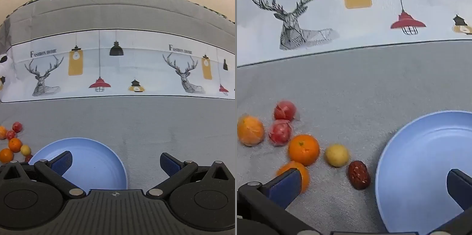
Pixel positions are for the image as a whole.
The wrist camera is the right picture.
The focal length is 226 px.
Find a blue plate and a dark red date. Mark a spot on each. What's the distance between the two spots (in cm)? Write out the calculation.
Blue plate: pixel (458, 144), depth ≈ 27.1 cm
Dark red date: pixel (358, 174), depth ≈ 23.9 cm
Difference in the image plane ≈ 12.6 cm
Depth difference = 27.1 − 23.9 = 3.2 cm
Straight-line distance = √(difference in the image plane² + depth difference²) = √(12.6² + 3.2²) = 13.0 cm
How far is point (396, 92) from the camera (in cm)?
34.3
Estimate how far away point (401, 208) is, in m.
0.217
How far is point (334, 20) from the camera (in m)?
0.460
